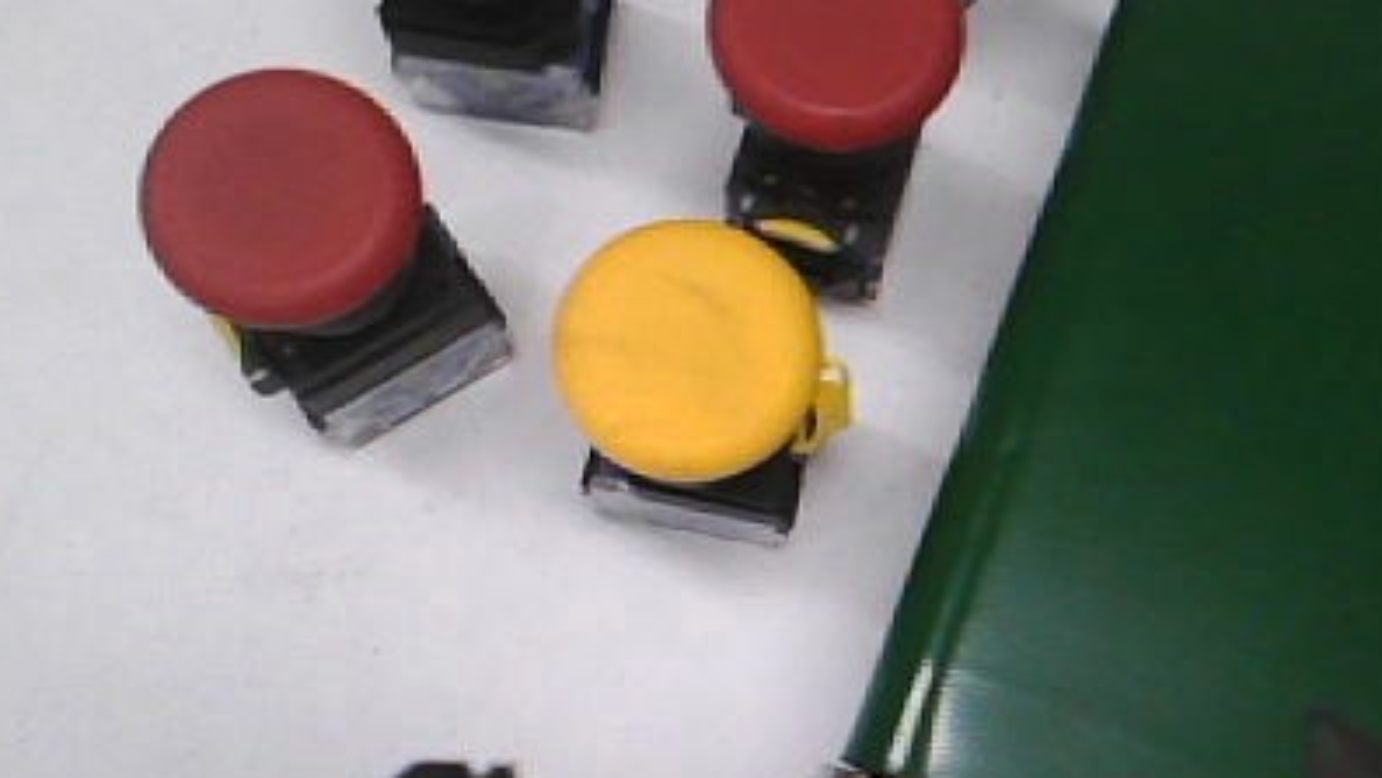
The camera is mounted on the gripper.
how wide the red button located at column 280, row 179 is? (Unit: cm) Close to 3.8 cm.
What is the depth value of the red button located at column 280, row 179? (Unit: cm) I'd say 24.3 cm.
